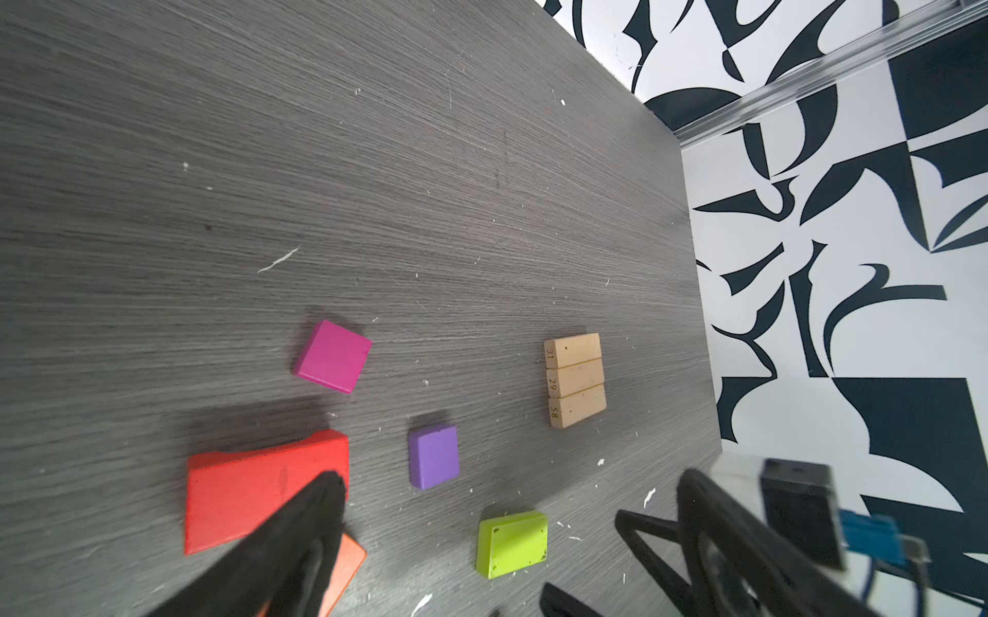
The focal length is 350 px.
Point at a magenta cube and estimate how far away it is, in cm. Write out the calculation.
Position in the image: (334, 354)
Edge pixels: (306, 345), (361, 370)
Span in pixels = sqrt((361 - 306)**2 + (370 - 345)**2) = 60 px
Real span ~ 3.1 cm
Distance = focal length * real span / span in pixels = 350 * 3.1 / 60 = 18.1 cm
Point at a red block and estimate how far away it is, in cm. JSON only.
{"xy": [242, 485], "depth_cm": 14.4}
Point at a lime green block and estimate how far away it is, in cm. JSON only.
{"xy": [512, 538], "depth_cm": 25.3}
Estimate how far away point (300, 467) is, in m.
0.159
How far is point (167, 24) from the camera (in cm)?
17.3
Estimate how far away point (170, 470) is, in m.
0.151
